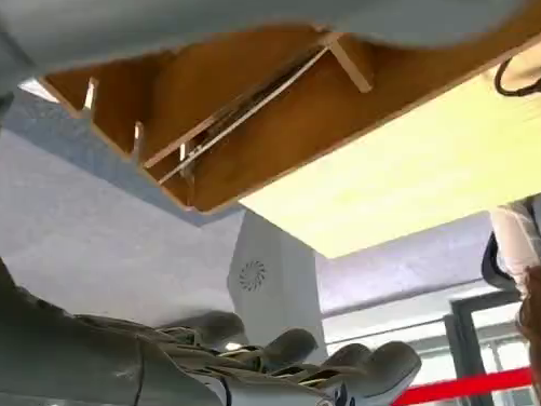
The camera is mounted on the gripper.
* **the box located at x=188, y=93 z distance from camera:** 20.8 cm
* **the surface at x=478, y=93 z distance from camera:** 35.5 cm
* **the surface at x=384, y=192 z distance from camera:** 49.5 cm
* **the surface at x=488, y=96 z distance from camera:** 35.9 cm
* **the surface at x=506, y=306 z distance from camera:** 330.9 cm
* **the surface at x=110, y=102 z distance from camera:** 21.6 cm
